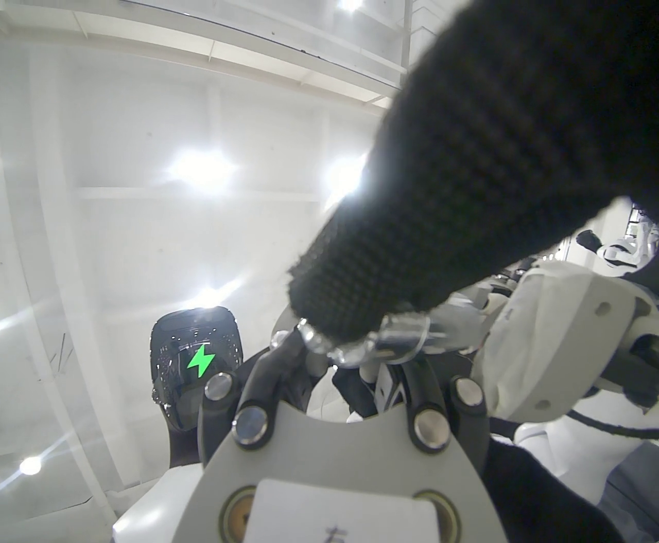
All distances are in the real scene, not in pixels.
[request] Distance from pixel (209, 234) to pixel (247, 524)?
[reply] Roughly 4.01 meters.
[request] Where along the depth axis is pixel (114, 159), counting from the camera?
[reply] Roughly 2.95 meters.
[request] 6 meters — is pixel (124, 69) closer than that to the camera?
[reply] Yes.
